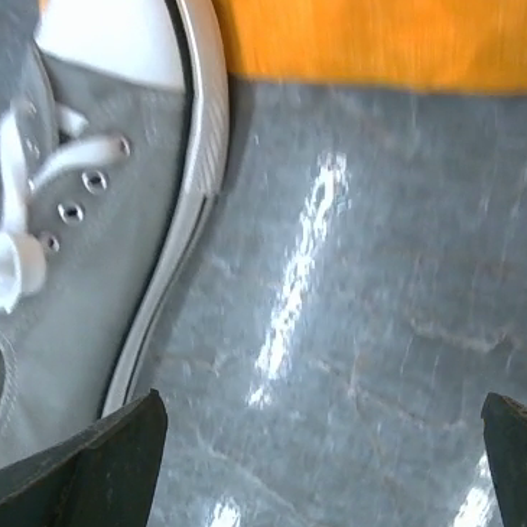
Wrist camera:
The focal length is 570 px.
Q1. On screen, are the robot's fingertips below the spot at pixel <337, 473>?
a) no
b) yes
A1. a

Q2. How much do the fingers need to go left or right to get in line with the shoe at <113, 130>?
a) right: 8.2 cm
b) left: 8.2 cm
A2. b

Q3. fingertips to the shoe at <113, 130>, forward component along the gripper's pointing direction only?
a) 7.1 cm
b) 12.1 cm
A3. b

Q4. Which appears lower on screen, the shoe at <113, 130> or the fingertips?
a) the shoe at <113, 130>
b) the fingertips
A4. b

